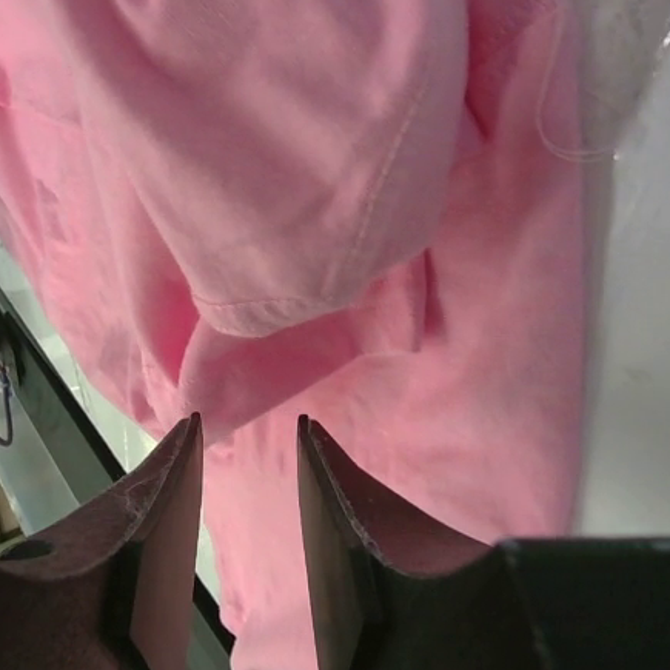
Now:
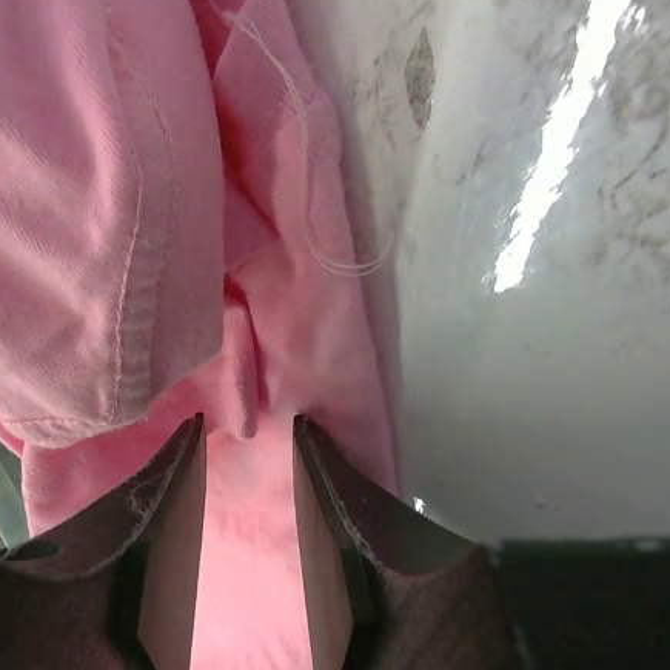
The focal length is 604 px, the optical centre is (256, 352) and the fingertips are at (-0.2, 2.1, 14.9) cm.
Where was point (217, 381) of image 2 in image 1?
[376, 303]
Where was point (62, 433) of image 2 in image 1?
[271, 318]
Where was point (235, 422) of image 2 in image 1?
[396, 341]
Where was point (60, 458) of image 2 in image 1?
[220, 368]
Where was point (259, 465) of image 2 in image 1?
[408, 389]
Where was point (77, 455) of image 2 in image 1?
[234, 366]
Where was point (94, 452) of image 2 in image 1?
[249, 364]
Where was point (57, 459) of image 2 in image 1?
[217, 370]
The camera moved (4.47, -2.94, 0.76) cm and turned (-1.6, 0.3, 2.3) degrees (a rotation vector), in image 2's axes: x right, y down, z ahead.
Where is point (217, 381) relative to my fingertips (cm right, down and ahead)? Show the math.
In image 1: (376, 303)
Lens distortion: small
Without the rotation = (376, 303) rotated by (1.6, -0.3, -2.3) degrees = (371, 281)
Disparity in x = 371 − 217 = 154 px
Pixels from centre = 371 − 256 = 115 px
Depth = (focal length × move right − pixels from centre × move ahead) / disparity = (604 × 4.47 − 115 × 0.76) / 154 = (2699.88 − 87.4) / 154 = 2612.48 / 154 = 17.0 cm
Right of the camera = (x − centre x) × depth / focal length = (217 − 256) × 17.0 / 604 = -1.1 cm
Down from the camera = (y − centre y) × depth / focal length = (381 − 352) × 17.0 / 604 = 0.8 cm
From the fingertips = (right, down, depth) − fingertips = (-1.1, 0.8, 17.0) − (-0.2, 2.1, 14.9) = (-0.9, -1.3, 2.1) cm
Would closing now pinch that exact spot? no
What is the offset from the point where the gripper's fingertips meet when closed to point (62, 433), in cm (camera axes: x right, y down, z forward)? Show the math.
In image 1: (271, 318)
Lens distortion: small
Without the rotation = (271, 318) rotated by (1.6, -0.3, -2.3) degrees = (266, 301)
Disparity in x = 266 − 62 = 204 px
Pixels from centre = 266 − 256 = 10 px
Depth = (focal length × move right − pixels from centre × move ahead) / disparity = (604 × 4.47 − 10 × 0.76) / 204 = (2699.88 − 7.6) / 204 = 2692.28 / 204 = 13.2 cm
Right of the camera = (x − centre x) × depth / focal length = (62 − 256) × 13.2 / 604 = -4.2 cm
Down from the camera = (y − centre y) × depth / focal length = (433 − 352) × 13.2 / 604 = 1.8 cm
From the fingertips = (right, down, depth) − fingertips = (-4.2, 1.8, 13.2) − (-0.2, 2.1, 14.9) = (-4.0, -0.3, -1.7) cm
Would closing now pinch that exact spot? maybe
